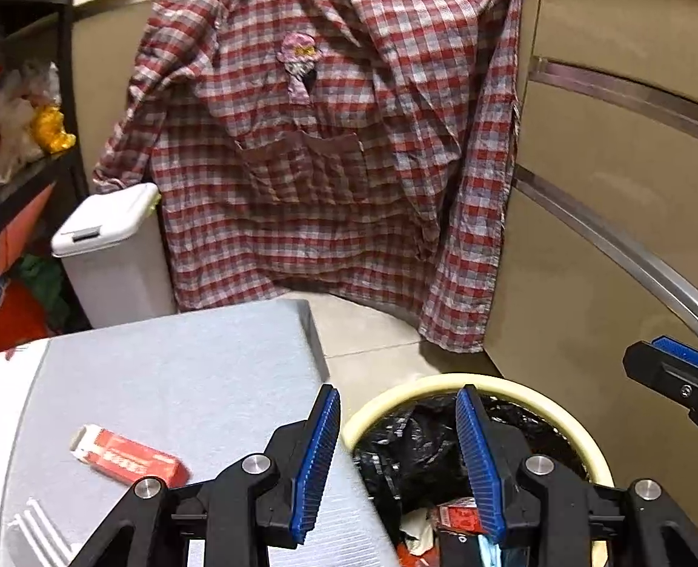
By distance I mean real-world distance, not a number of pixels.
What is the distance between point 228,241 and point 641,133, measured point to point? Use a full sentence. From point 228,241 to point 641,133 it is 84.9 centimetres.
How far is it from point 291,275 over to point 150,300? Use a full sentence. Point 291,275 and point 150,300 sit about 36.7 centimetres from each other.
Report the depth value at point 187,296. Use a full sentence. Measured from the camera, point 187,296 is 84.7 centimetres away.
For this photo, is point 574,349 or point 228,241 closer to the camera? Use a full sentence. When point 574,349 and point 228,241 are compared by distance to the camera, the closer is point 574,349.
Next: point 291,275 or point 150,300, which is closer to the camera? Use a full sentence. Of the two, point 291,275 and point 150,300, the one nearest the camera is point 150,300.
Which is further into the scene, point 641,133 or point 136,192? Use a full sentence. Of point 641,133 and point 136,192, the one farther from the camera is point 136,192.
